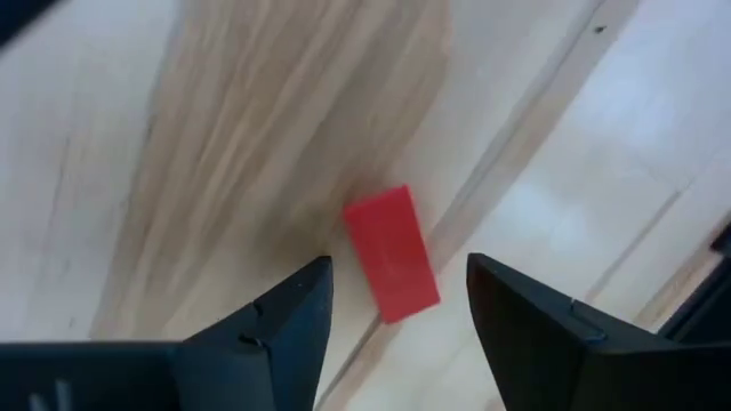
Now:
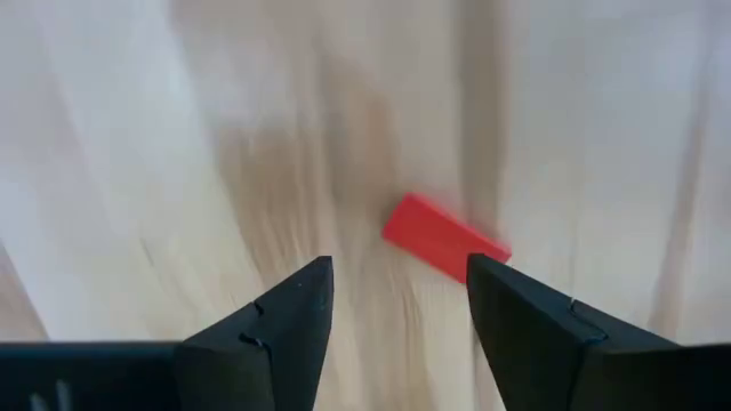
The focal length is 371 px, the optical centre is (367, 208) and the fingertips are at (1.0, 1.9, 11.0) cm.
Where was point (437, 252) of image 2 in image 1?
[389, 282]
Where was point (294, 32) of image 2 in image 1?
out of view
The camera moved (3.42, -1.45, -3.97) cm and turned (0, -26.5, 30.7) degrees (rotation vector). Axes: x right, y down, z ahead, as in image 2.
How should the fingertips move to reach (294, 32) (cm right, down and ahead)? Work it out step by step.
Same point in image 1: out of view, so can't triangulate
Depth ≈ 11.8 cm
Right of the camera = (x - centre x) · depth / focal length = (294 - 367) · 11.8 / 371 = -2.3 cm
Down from the camera = (y - centre y) · depth / focal length = (32 - 208) · 11.8 / 371 = -5.6 cm
From the fingertips = (right, down, depth) - fingertips = (-2.3, -5.6, 11.8) - (1.0, 1.9, 11.0) = (-3.3, -7.5, 0.8) cm
Between the fingers? no
